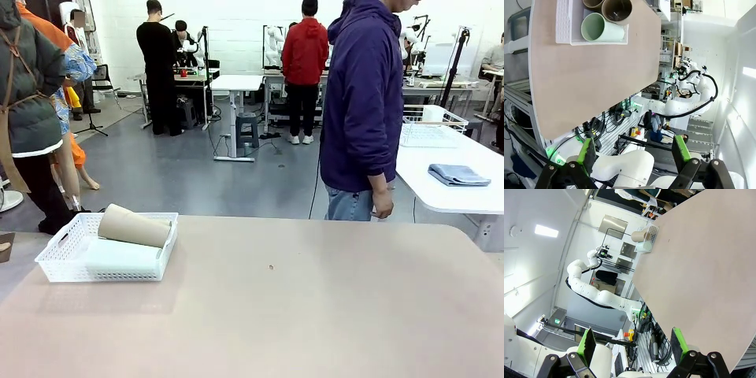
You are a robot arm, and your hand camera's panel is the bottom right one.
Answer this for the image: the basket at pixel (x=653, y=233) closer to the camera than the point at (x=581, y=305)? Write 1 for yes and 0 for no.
1
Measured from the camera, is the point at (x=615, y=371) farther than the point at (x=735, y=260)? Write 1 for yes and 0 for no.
1
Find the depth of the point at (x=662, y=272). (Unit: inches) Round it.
~26 inches.
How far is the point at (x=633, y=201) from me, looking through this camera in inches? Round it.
~154 inches.
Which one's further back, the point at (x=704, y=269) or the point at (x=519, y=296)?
The point at (x=519, y=296).
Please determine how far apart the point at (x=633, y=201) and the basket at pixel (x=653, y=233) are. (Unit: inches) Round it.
~148 inches.
